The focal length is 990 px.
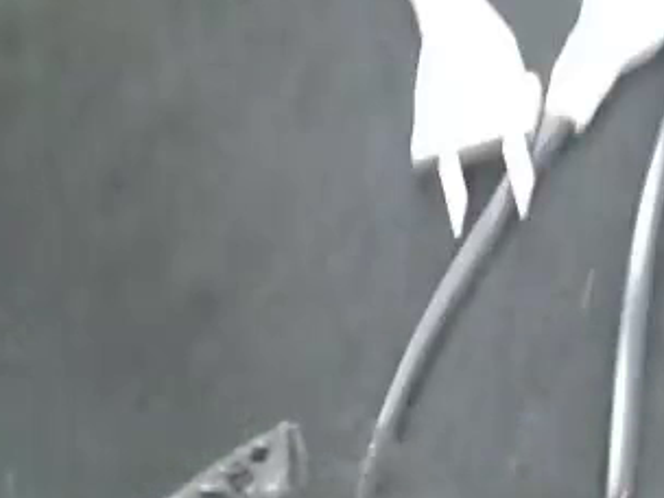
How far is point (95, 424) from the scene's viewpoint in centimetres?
18.0

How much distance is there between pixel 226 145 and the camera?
198 mm

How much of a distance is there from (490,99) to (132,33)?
0.073 m

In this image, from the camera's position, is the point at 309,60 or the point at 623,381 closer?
the point at 623,381

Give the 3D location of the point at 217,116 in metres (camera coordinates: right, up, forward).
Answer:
(-0.022, 0.026, 0.200)

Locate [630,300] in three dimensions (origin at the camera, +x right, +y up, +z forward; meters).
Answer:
(0.057, -0.010, 0.185)

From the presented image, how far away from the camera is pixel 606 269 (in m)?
0.191

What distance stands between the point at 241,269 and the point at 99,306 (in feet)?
0.088

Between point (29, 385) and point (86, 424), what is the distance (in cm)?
1.3

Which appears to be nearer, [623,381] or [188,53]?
[623,381]

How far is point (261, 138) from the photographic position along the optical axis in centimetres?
19.9

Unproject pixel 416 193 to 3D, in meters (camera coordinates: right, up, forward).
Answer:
(0.017, 0.011, 0.195)

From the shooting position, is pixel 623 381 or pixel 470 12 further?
pixel 470 12

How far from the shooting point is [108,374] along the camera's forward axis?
0.183 metres

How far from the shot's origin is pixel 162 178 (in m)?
0.195

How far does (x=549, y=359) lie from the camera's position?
185 mm

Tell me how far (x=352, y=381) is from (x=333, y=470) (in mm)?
17

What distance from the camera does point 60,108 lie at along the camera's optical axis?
0.199 m

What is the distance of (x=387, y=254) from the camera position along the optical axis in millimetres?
191

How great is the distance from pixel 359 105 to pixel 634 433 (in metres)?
0.083

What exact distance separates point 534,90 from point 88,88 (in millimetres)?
88
